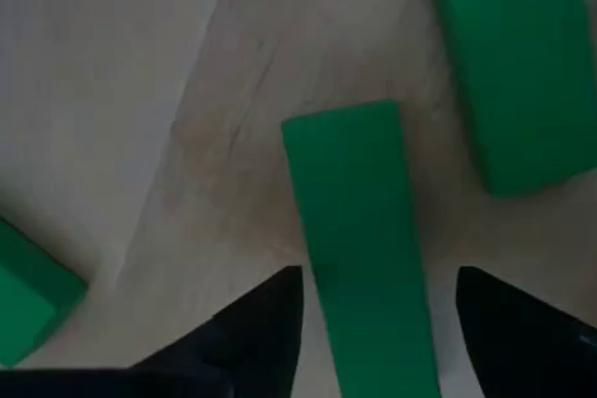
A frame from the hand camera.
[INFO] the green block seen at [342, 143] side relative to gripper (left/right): Left
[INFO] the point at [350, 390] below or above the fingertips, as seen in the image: Below
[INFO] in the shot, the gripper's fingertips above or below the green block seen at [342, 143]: Below
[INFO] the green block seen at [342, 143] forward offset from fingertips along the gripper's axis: 0.6 centimetres
